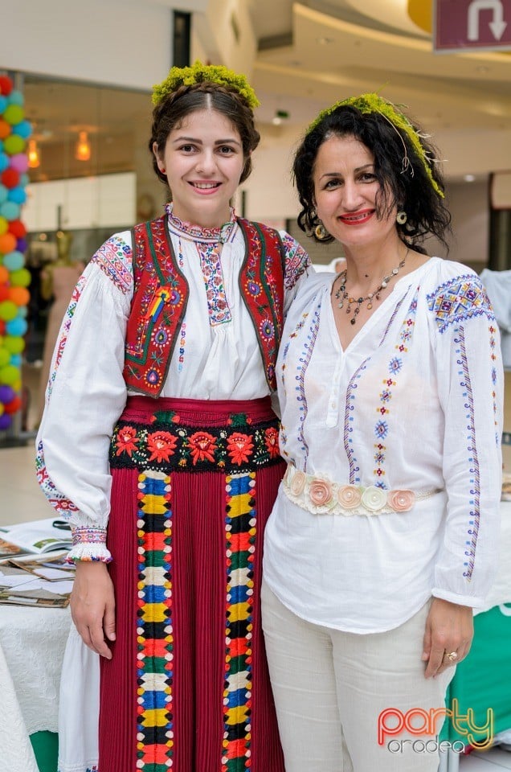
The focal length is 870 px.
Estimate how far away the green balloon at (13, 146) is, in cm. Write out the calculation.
Edges: (3, 144), (26, 144)
True span ≈ 18.2 cm
Span in the image = 26 − 3 = 23 px
Depth = focal length × true span ÷ span in the image = 870 × 18.2 ÷ 23 = 688.4 cm
